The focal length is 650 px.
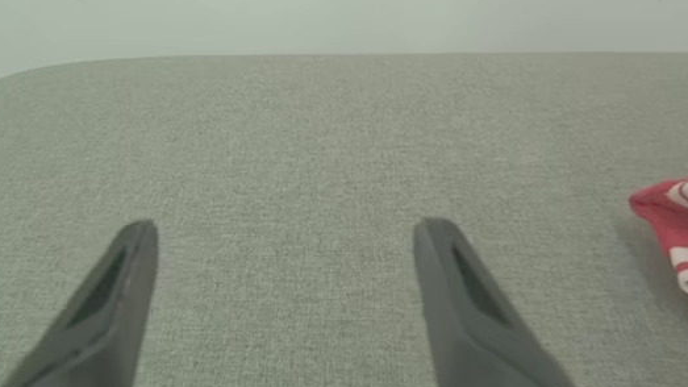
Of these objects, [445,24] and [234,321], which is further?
[445,24]

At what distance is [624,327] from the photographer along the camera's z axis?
0.242 meters

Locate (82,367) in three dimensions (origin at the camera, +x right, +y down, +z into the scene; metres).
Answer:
(-0.032, 0.022, 0.076)

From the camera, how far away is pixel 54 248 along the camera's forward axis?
11.27 inches

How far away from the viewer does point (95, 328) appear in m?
0.080

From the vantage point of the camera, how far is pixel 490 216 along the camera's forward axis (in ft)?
0.962

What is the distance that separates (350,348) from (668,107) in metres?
0.259

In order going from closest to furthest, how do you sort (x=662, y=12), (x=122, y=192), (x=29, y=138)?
1. (x=122, y=192)
2. (x=29, y=138)
3. (x=662, y=12)

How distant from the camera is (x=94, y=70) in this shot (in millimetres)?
492

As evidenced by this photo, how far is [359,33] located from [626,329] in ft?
1.592

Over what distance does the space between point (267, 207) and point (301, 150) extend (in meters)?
0.054

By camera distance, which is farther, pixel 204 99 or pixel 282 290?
pixel 204 99

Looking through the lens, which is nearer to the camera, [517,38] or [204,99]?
[204,99]

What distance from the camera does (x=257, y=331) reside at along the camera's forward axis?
0.796 feet

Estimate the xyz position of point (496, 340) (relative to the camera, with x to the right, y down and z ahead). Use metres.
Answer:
(0.020, 0.019, 0.085)

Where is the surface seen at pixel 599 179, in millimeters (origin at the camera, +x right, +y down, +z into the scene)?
(120, -6, 316)

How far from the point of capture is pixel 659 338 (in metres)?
0.237

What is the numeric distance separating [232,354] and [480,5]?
1.690 ft

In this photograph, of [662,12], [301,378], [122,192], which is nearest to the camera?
[301,378]

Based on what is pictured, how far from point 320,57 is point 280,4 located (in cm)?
20.2

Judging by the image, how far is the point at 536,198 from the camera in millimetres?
305

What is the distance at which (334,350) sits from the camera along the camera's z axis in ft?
0.772

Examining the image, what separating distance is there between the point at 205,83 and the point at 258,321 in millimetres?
246
